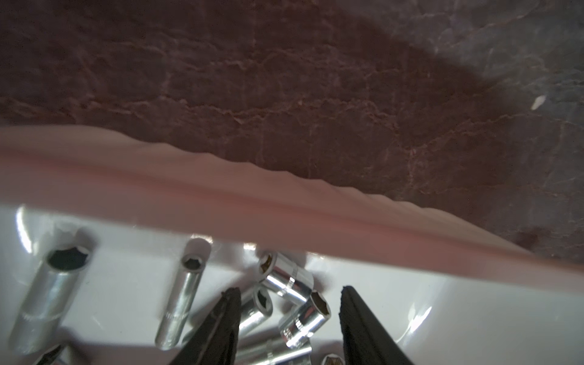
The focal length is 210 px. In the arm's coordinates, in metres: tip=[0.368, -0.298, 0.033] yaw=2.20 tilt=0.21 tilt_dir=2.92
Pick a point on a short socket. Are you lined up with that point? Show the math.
Short socket: at (305, 318)
Going straight down, the gripper lands at: (289, 291)
Offset right in the image ≈ 0.009 m
Offset up in the image ≈ -0.023 m
Image right, in the arm's axes = (cos(yaw), sin(yaw)) = (cos(2.20), sin(2.20)) = (-0.589, 0.808)
Image up, in the arm's axes = (-sin(yaw), cos(yaw)) = (-0.808, -0.589)
Move = offset right × image right + offset up × image up = 0.009 × (-0.589, 0.808) + (-0.023) × (-0.808, -0.589) = (0.013, 0.021) m
Goal = tip + move = (0.368, -0.298) + (0.013, 0.021) = (0.381, -0.277) m
Distance to move = √(0.013² + 0.021²) = 0.025 m
Lined up (within 0.02 m)? 0.025 ≥ 0.02, so no
